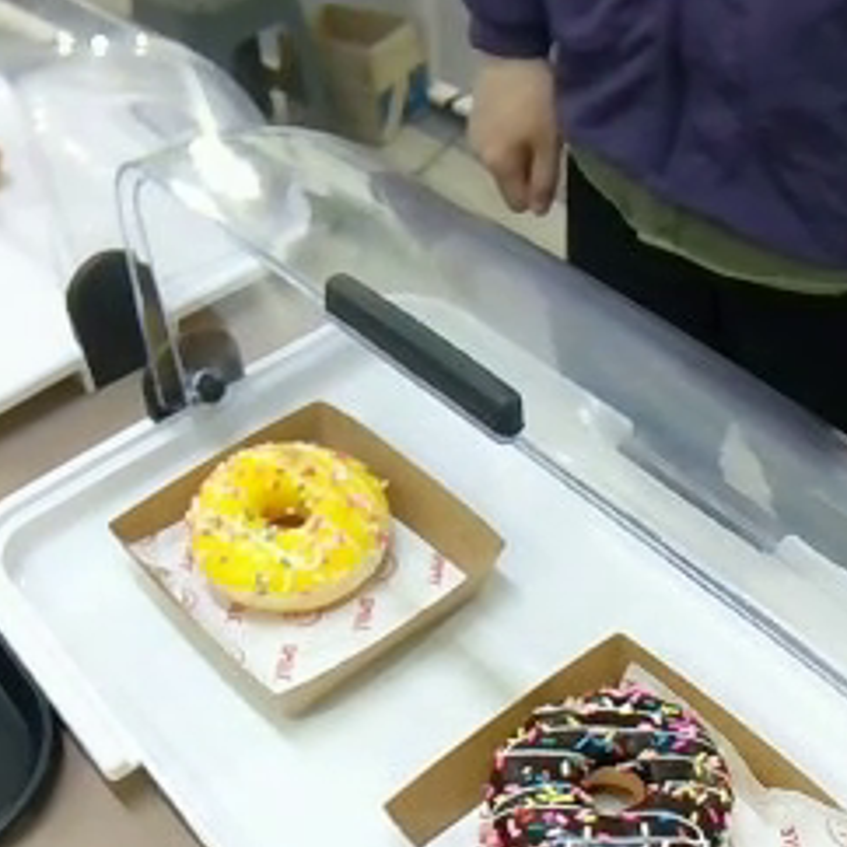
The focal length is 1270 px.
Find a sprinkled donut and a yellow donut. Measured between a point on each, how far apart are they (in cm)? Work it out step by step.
Sprinkled donut: at (614, 789), depth ≈ 45.8 cm
Yellow donut: at (285, 523), depth ≈ 58.8 cm
Gap across the image ≈ 16.3 cm
Depth gap = 58.8 - 45.8 = 13.0 cm
Straight-line distance = sqrt(gap across the image^2 + depth gap^2) = sqrt(16.3^2 + 13.0^2) = 20.8 cm
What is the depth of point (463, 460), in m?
0.636
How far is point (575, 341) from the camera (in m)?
0.425
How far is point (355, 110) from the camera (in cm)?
243.1
